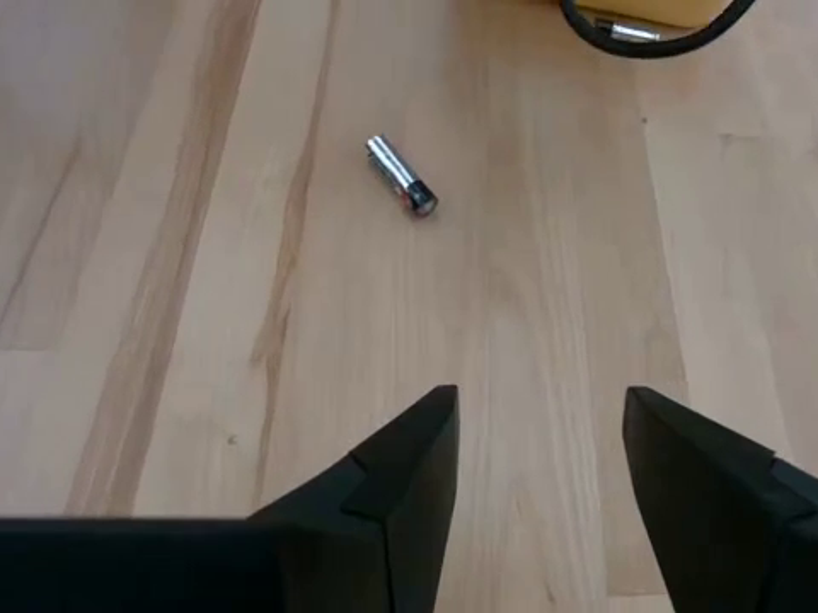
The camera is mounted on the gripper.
Q: Camera-to-small dark battery at pixel [420, 201] range, in millimeters?
A: 278
Q: hand lined up w/ the small dark battery at pixel [420, 201] to within 20 mm? Return a boolean.
A: false
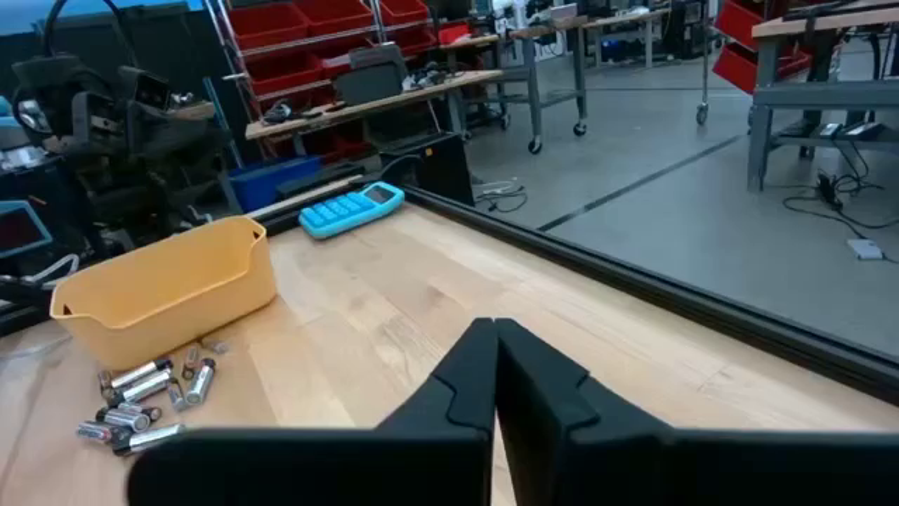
Q: Camera-to-battery at pixel [201, 384] range, in millimeters?
A: 397
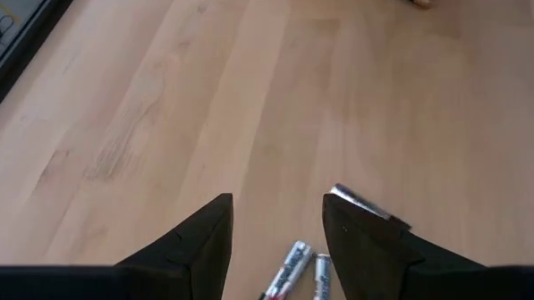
Q: Camera-to-silvery Energizer battery at pixel [321, 299] range, in millimeters?
A: 163
